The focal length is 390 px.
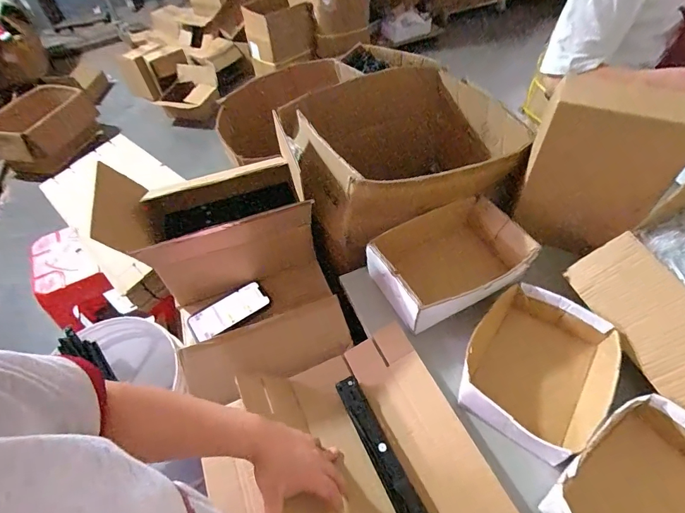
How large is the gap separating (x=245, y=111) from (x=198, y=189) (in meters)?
0.72

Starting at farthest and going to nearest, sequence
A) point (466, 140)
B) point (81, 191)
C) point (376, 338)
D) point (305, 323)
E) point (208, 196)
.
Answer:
1. point (81, 191)
2. point (466, 140)
3. point (208, 196)
4. point (305, 323)
5. point (376, 338)

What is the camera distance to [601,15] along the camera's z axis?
30.56 inches

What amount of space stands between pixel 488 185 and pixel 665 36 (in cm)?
48.5

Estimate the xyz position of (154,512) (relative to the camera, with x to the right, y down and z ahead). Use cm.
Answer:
(-13.1, 17.8, 27.1)

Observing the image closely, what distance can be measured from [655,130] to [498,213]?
0.26 m

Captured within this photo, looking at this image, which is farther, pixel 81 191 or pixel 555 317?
pixel 81 191

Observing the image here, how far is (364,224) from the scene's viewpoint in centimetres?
77.6

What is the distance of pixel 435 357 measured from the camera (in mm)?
670

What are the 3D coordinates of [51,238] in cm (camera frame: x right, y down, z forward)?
(-102.4, -6.3, 137.5)

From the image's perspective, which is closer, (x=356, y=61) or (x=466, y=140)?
(x=466, y=140)

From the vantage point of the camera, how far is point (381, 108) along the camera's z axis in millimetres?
999

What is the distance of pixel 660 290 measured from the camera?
592mm

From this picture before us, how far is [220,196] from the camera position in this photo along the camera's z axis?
2.871ft

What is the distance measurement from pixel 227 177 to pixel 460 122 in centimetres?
60.0

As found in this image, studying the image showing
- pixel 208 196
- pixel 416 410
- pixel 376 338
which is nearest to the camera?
pixel 416 410

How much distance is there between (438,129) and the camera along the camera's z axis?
40.61 inches

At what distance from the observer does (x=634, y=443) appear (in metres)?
0.50

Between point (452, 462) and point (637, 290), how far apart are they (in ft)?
1.29

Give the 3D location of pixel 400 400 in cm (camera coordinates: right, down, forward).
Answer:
(9.3, 22.8, 62.0)

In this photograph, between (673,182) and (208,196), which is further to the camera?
(208,196)

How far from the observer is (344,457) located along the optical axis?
0.59 metres

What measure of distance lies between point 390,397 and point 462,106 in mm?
713
